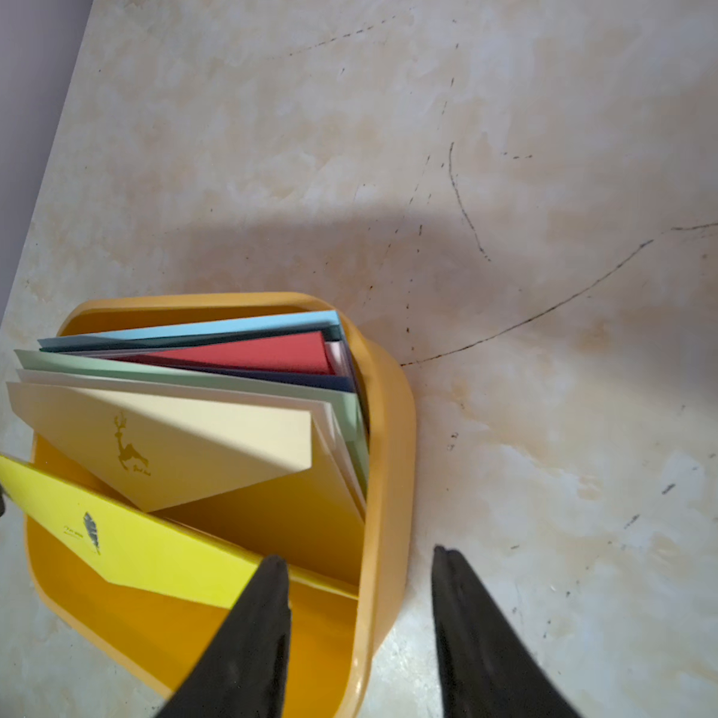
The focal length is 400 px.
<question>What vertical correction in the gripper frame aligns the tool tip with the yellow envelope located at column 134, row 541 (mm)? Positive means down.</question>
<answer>51</answer>
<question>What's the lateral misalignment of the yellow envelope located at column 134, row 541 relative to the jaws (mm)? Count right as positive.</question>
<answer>-92</answer>
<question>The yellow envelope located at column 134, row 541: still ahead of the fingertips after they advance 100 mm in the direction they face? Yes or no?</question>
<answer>no</answer>
